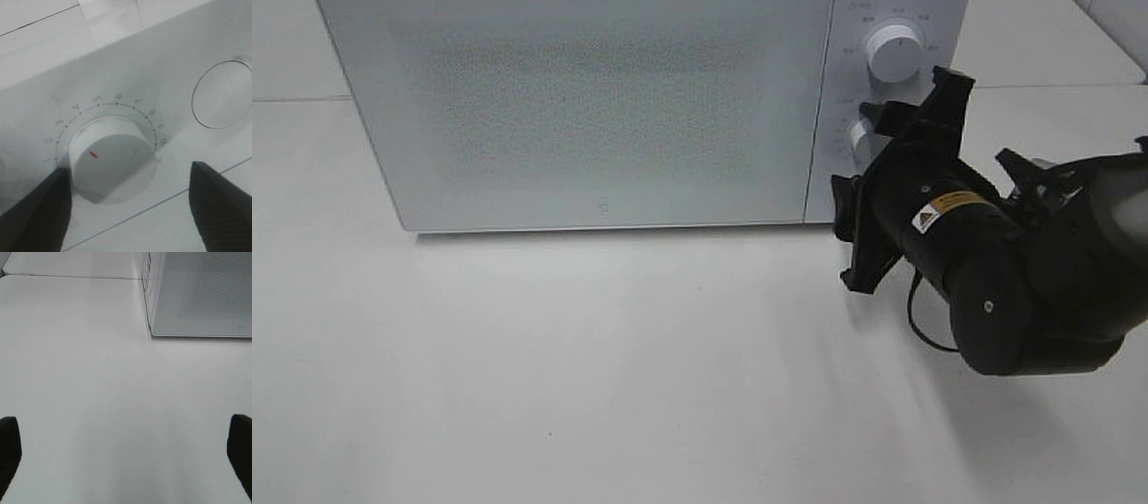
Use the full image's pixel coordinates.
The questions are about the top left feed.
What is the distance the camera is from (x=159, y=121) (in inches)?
4.85

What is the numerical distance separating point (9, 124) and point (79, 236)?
0.07m

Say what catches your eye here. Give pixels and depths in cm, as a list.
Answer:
- matt control panel (175, 67): 11.5 cm
- timer knob (112, 165): 10.8 cm

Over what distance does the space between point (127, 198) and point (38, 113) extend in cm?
5.3

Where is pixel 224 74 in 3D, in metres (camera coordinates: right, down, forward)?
(0.046, -0.024, 0.123)

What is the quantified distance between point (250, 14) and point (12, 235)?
12.3 centimetres

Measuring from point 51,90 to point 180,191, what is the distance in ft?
0.29

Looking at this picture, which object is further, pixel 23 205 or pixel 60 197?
pixel 60 197

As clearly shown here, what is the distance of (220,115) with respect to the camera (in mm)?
132

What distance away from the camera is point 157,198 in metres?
0.14

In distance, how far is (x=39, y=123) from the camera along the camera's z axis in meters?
0.11

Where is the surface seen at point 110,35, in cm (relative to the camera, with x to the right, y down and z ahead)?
(-0.7, -3.9, 11.3)

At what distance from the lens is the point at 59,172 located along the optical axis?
4.41 inches

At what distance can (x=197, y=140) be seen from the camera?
13.4cm

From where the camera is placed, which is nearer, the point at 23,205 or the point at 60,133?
the point at 23,205

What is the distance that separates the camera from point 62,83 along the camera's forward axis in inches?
4.13

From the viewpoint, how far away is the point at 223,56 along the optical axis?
12.0 centimetres
